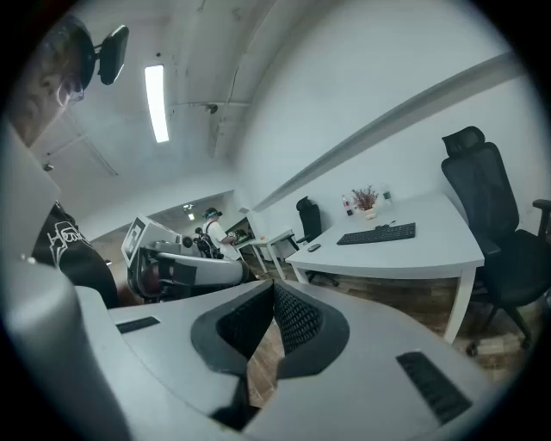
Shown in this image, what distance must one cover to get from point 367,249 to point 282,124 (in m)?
1.76

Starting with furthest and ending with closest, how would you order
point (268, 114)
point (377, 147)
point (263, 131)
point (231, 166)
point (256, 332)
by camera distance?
1. point (231, 166)
2. point (263, 131)
3. point (268, 114)
4. point (377, 147)
5. point (256, 332)

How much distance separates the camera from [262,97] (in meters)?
1.60

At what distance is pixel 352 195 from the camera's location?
1312 millimetres

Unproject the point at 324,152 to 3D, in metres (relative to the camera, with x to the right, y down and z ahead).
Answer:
(0.531, -0.699, 1.276)

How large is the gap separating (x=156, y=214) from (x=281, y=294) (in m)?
3.32

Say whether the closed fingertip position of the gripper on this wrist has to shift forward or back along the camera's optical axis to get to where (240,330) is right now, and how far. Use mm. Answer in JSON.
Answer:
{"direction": "back", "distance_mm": 49}

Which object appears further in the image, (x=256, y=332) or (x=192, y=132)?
(x=192, y=132)

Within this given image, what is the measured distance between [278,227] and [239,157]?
1829 millimetres

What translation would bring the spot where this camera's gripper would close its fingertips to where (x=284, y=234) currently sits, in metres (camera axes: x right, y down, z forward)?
(0.177, 0.255, 2.201)

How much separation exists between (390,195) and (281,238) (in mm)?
1689

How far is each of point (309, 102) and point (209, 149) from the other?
107.36 inches

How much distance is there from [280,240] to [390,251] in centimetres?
182.3

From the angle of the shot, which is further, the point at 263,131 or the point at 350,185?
the point at 263,131

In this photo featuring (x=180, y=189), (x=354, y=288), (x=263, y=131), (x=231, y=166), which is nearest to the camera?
(x=354, y=288)

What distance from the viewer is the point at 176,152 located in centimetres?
230.8

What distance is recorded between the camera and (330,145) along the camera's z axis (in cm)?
118.9

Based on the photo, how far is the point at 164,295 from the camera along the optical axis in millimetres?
108

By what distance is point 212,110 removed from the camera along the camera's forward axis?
1480 mm

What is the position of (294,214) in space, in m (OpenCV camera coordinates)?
(0.328, -0.060, 2.229)

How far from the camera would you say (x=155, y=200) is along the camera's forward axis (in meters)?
2.18

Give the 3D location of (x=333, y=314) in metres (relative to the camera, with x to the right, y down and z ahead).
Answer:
(0.028, 0.046, 0.050)

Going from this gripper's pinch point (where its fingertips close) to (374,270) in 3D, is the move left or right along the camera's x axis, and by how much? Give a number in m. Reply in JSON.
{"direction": "right", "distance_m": 0.386}

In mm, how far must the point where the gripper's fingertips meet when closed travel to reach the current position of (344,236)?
846

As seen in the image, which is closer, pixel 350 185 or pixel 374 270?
pixel 374 270

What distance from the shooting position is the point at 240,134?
2.42 m

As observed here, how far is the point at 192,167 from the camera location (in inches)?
107.68
